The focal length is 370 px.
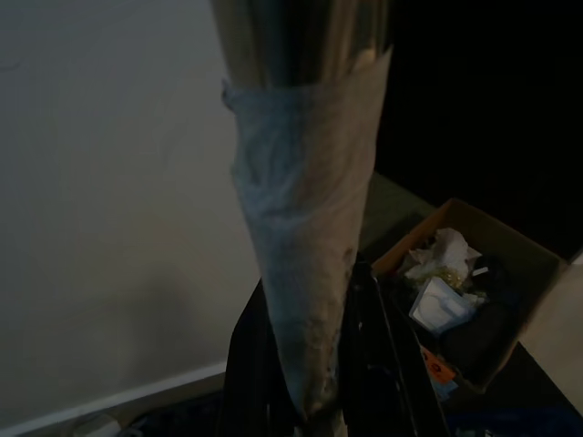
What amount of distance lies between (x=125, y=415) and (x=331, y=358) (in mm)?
763

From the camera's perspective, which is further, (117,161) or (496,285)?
(496,285)

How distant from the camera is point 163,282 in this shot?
0.483m

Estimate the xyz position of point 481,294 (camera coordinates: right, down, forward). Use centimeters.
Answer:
(42.2, 17.3, 83.4)

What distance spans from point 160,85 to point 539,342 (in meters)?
0.955

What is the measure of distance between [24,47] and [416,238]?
0.809 metres

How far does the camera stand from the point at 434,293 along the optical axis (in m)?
0.747

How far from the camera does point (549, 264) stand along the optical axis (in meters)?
0.828

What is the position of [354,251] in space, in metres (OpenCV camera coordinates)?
(0.011, 0.006, 0.064)

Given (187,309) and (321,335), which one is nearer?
(321,335)

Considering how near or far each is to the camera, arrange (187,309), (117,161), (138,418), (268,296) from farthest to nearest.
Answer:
1. (138,418)
2. (187,309)
3. (117,161)
4. (268,296)

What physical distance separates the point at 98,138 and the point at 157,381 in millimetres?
492

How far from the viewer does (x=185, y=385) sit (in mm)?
686

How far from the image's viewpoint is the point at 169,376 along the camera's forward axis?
26.09 inches

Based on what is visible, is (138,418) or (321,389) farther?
(138,418)

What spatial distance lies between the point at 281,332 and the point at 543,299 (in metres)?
0.858

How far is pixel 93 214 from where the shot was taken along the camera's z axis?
37.9 cm

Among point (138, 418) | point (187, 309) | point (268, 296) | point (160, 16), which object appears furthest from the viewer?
point (138, 418)

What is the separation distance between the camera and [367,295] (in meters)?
0.076

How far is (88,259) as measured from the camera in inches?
16.43

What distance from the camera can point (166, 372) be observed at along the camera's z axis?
647mm

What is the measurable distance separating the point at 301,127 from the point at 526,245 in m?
0.963

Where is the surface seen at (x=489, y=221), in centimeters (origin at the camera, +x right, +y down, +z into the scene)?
(46.9, 0.9, 88.8)
